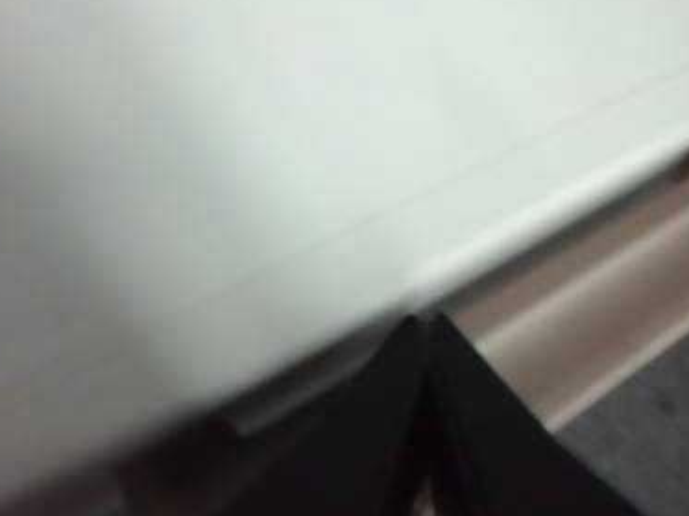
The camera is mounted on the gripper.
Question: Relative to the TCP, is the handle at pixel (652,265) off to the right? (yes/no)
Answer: Yes.

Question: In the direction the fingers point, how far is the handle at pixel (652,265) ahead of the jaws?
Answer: ~29 millimetres.

